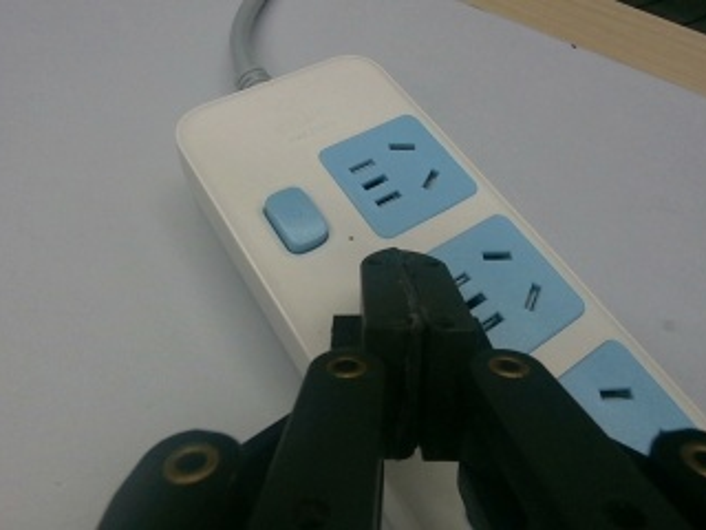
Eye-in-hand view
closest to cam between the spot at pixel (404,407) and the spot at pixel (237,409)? the spot at pixel (404,407)
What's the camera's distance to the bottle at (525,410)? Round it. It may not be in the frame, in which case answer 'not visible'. not visible
